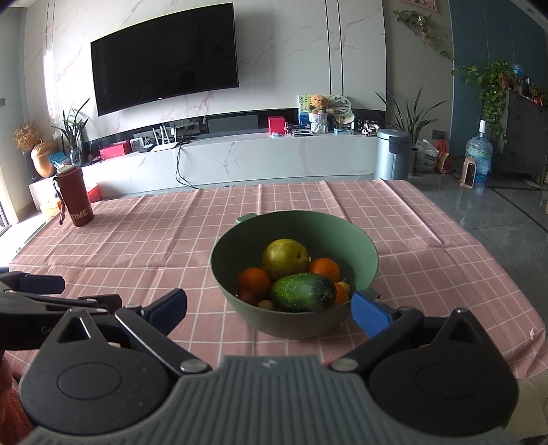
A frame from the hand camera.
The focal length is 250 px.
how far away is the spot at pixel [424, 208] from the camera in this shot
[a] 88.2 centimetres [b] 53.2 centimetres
[b]
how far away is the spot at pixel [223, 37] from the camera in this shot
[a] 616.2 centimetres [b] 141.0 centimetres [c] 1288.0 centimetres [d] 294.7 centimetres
[b]
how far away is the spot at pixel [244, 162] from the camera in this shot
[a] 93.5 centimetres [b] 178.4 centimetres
[b]
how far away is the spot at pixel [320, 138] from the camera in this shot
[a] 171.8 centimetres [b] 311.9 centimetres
[a]
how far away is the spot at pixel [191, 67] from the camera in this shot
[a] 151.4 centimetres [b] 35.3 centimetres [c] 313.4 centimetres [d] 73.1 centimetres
[a]
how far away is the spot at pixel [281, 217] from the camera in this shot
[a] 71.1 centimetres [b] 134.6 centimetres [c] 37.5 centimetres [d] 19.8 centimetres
[c]
